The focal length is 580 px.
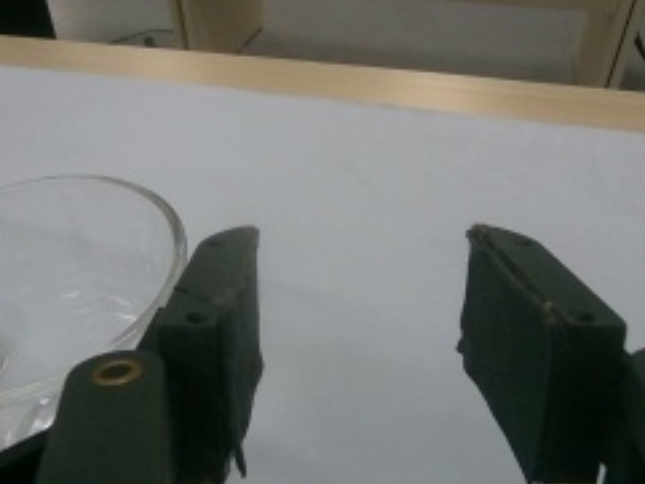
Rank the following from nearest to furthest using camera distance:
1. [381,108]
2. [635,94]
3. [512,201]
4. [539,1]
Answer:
[512,201] < [381,108] < [635,94] < [539,1]

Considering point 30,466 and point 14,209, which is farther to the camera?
point 14,209

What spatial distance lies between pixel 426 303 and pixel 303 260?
0.06 metres

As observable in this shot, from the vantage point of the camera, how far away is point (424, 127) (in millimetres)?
342

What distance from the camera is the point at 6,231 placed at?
0.15m

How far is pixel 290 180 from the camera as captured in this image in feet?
0.99

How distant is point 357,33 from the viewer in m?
2.23

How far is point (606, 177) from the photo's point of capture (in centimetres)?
30.1

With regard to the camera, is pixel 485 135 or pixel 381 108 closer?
pixel 485 135

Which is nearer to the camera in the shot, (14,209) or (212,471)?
(212,471)

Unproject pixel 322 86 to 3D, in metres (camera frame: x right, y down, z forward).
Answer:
(0.000, -0.114, 0.426)

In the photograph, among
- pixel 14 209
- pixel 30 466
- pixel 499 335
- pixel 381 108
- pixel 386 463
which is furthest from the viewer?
pixel 381 108

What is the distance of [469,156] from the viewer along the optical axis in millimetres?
317

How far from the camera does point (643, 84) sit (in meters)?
1.78

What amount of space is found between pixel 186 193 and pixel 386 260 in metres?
0.11

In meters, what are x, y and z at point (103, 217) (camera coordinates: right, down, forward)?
(-0.060, -0.007, 0.156)

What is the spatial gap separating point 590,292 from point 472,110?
0.34 metres

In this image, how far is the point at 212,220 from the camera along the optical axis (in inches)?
10.94

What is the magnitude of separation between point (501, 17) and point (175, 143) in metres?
2.30

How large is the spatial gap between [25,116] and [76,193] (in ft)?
0.81

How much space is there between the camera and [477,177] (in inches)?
11.89

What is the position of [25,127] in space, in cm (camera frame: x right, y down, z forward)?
(-18.2, -7.1, 35.0)

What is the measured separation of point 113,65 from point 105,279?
35.1 centimetres
